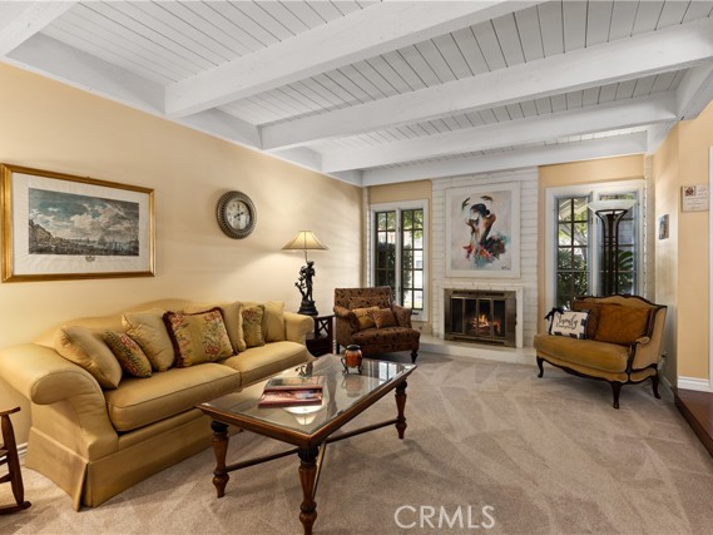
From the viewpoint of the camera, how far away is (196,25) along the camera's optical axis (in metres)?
2.33

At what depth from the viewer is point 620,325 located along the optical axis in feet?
11.5

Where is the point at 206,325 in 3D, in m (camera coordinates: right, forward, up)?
(-1.22, 3.01, -0.47)

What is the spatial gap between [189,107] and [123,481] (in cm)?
271

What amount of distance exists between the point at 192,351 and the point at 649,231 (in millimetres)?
4972

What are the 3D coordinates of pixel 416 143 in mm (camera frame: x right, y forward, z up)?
(754, 4459, 1541)

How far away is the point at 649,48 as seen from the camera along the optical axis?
2276mm

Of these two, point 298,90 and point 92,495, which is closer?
point 92,495

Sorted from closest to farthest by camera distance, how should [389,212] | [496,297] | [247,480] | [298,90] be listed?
[247,480] < [298,90] < [496,297] < [389,212]

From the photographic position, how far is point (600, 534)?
65.4 inches

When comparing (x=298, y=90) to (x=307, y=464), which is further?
(x=298, y=90)

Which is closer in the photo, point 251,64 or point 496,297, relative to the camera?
point 251,64

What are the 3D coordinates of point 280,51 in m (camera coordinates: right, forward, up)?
(-0.51, 2.48, 1.46)

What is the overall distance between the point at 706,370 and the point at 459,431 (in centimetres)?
240

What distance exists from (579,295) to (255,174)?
4.37m

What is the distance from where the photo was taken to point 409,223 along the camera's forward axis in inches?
233

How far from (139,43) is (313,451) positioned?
9.38 feet

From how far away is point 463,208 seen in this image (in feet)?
17.4

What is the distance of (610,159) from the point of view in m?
4.35

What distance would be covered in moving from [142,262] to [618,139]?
524 centimetres

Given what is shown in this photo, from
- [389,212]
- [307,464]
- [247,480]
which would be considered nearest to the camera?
[307,464]

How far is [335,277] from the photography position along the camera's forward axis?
217 inches

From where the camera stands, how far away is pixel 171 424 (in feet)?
7.60
